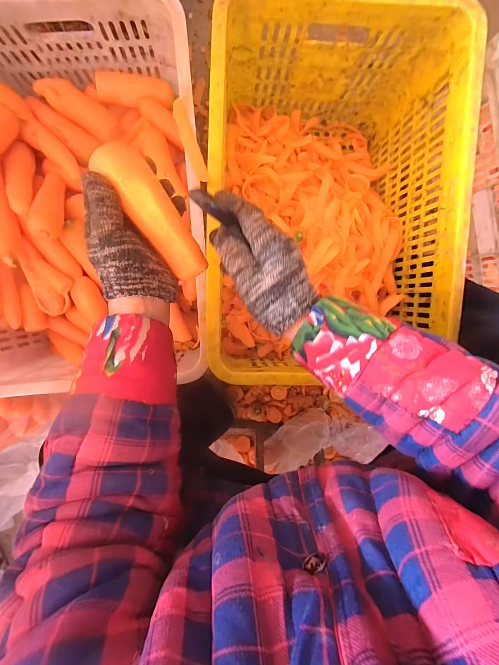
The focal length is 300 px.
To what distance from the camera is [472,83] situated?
1.354 ft

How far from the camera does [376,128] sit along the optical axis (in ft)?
2.120

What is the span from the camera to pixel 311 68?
0.507m

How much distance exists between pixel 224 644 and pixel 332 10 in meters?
0.639

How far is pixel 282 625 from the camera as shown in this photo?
15.7 centimetres

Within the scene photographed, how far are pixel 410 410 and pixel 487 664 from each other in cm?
13.8

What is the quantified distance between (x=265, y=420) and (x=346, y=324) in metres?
0.527

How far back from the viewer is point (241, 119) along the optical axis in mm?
580

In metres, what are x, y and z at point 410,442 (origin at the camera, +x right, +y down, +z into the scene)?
(0.133, 0.090, 0.261)

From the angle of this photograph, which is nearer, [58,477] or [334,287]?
[58,477]

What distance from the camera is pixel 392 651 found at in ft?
0.508

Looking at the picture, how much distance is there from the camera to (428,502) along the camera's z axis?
20.1 centimetres

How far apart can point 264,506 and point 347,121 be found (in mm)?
764

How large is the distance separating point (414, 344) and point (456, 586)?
151 millimetres

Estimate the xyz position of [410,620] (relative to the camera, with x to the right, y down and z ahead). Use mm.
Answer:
(82, 147, 164)

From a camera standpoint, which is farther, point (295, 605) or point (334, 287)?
point (334, 287)

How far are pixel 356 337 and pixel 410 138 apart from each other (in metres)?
0.497

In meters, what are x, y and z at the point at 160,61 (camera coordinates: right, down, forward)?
(-0.146, -0.444, 0.476)

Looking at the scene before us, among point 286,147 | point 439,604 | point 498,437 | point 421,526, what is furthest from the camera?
point 286,147

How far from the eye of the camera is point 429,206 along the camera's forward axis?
19.36 inches

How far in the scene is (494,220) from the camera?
514 millimetres

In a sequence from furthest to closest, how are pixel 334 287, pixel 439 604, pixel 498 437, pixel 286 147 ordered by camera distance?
pixel 286 147, pixel 334 287, pixel 498 437, pixel 439 604

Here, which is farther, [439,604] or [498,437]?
[498,437]
